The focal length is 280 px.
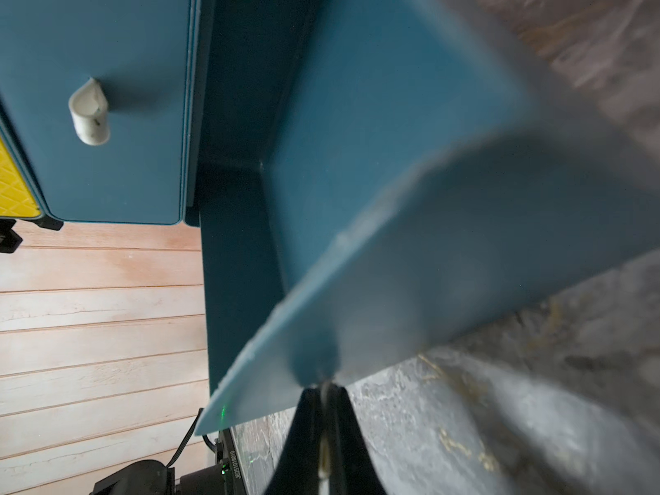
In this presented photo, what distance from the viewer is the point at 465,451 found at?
0.09 metres

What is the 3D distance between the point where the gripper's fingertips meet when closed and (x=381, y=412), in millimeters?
43

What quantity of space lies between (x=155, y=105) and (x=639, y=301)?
168 mm

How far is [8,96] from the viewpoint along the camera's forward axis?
4.05 inches

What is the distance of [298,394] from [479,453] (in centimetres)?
6.4

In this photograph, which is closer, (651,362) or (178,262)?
(651,362)

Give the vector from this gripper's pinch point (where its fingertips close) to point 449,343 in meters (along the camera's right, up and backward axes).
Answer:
(0.041, 0.019, 0.001)

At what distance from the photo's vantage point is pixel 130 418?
1.809ft

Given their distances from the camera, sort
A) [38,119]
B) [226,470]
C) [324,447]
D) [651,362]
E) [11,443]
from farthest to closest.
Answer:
[11,443] → [226,470] → [38,119] → [324,447] → [651,362]

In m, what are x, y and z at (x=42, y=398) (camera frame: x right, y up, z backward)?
(-0.507, -0.248, -0.482)

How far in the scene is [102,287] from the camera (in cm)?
51.6

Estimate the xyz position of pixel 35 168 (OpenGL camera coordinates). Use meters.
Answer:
(-0.146, 0.036, -0.134)

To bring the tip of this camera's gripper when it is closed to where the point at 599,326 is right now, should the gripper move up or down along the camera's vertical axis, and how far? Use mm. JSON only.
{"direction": "up", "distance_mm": 33}

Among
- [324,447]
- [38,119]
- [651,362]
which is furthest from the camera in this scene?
[38,119]

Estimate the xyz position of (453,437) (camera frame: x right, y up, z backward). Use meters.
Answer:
(0.041, -0.060, -0.094)

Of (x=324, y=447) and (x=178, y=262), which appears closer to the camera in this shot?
(x=324, y=447)

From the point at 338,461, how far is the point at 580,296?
67 mm

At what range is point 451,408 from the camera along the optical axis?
3.72 inches

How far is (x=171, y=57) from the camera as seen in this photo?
106 mm

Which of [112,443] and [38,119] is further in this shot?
[112,443]

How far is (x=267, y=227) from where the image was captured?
0.638 feet

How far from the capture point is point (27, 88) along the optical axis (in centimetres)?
10.2

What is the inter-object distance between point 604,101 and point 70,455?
31.45 inches

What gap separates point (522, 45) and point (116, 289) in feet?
2.16

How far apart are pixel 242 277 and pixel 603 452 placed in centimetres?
16.3

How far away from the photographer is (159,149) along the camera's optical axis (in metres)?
0.14

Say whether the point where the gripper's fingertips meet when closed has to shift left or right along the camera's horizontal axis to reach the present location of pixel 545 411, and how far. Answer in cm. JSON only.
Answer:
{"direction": "right", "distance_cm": 5.5}
